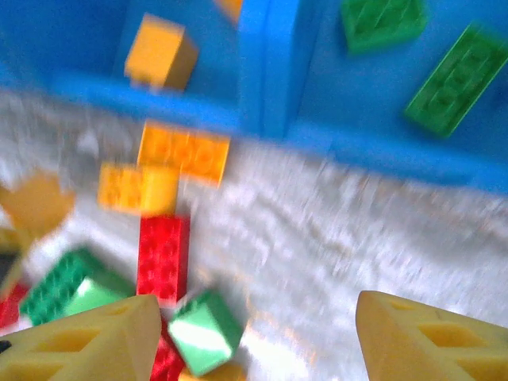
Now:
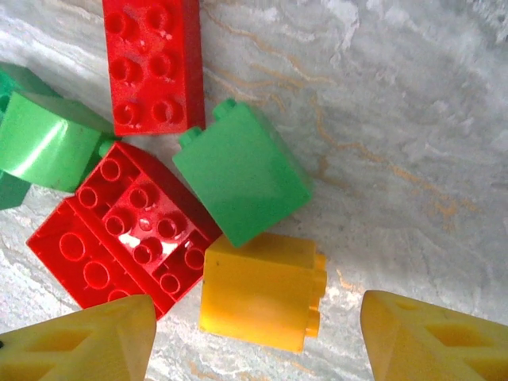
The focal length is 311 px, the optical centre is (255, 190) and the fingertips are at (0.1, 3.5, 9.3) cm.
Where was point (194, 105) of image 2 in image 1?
[180, 288]
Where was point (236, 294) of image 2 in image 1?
out of view
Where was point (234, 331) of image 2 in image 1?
out of view
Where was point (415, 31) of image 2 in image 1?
[297, 260]
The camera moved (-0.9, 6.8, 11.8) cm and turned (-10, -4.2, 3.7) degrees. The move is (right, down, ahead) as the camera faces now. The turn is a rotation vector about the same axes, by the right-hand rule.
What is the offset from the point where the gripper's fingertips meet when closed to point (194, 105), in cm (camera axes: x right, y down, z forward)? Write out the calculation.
Same point in image 1: (180, 288)
Lens distortion: small
With the camera's turn undone = (180, 288) rotated by (10, 4.2, -3.7) degrees = (211, 234)
Shift in y = 234 - 105 = 129 px
Pixels from centre = 234 - 190 = 44 px
Depth = (focal length × move down - pixels from centre × move ahead) / shift = (311 × 6.8 - 44 × 11.8) / 129 = (2114.8 - 519.2) / 129 = 1595.6 / 129 = 12.4 cm
Right of the camera = (x - centre x) × depth / focal length = (194 - 255) × 12.4 / 311 = -2.4 cm
Down from the camera = (y - centre y) × depth / focal length = (105 - 190) × 12.4 / 311 = -3.4 cm
Offset = (right, down, depth) - fingertips = (-2.4, -3.4, 12.4) - (0.1, 3.5, 9.3) = (-2.5, -6.9, 3.1) cm
Between the fingers? no
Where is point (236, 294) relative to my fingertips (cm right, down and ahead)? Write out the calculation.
Same point in image 1: out of view, so can't triangulate
Estimated depth ≈ 10.7 cm
Right of the camera = (x - centre x) × depth / focal length = (236 - 255) × 10.7 / 311 = -0.7 cm
Down from the camera = (y - centre y) × depth / focal length = (294 - 190) × 10.7 / 311 = 3.6 cm
Offset = (right, down, depth) - fingertips = (-0.7, 3.6, 10.7) - (0.1, 3.5, 9.3) = (-0.8, 0.1, 1.4) cm
Between the fingers? maybe
